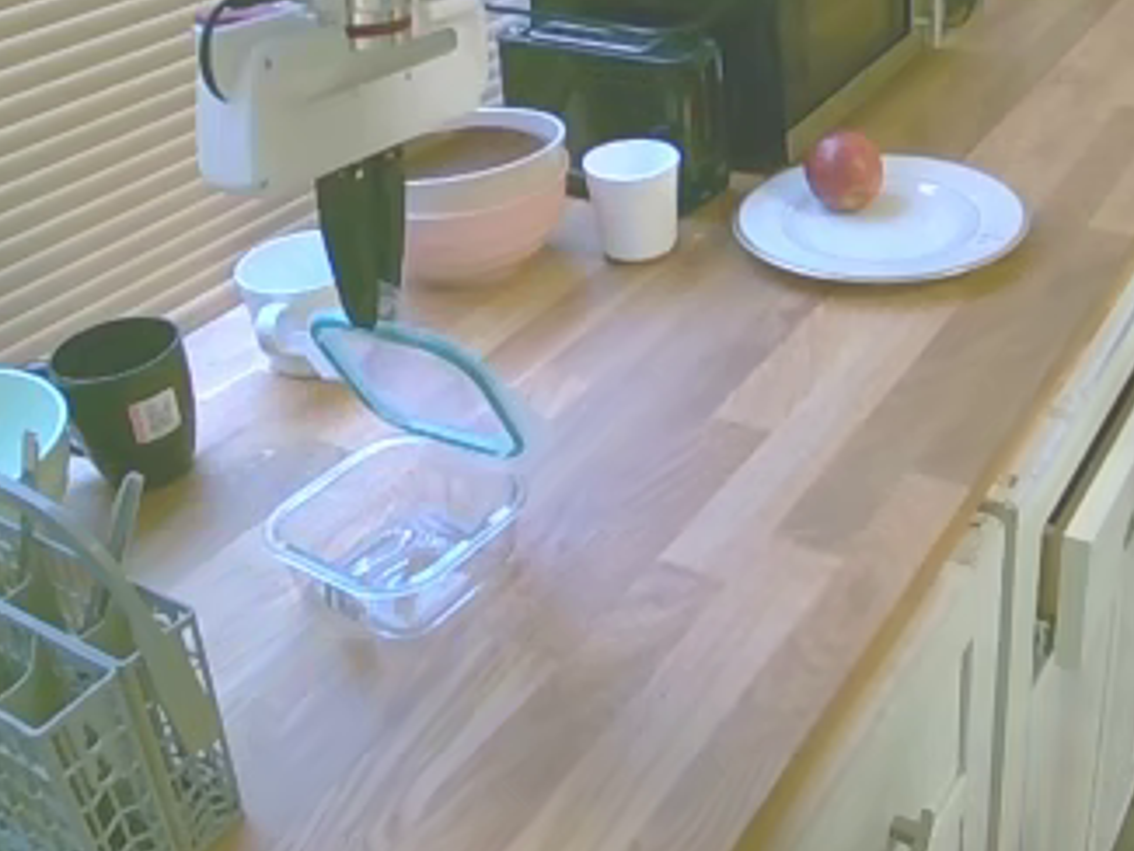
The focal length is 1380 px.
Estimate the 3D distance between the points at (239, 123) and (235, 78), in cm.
2.1
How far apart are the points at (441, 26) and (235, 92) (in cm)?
15.3
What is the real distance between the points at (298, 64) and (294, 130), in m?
0.032
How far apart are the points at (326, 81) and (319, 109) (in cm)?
1.5
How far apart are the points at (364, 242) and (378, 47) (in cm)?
10.4
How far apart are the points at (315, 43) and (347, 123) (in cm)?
4.8
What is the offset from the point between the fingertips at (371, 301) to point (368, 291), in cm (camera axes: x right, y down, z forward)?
0.2, -0.6, -1.6
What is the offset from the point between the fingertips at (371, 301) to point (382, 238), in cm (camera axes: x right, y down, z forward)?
1.0, -3.5, -1.6
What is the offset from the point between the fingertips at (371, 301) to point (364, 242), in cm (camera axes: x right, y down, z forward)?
0.4, -3.3, -3.3
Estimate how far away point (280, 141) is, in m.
0.653
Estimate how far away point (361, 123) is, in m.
0.704
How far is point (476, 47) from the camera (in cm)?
78.3
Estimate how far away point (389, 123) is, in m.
0.724
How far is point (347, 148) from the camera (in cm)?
69.8
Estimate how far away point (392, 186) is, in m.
0.748
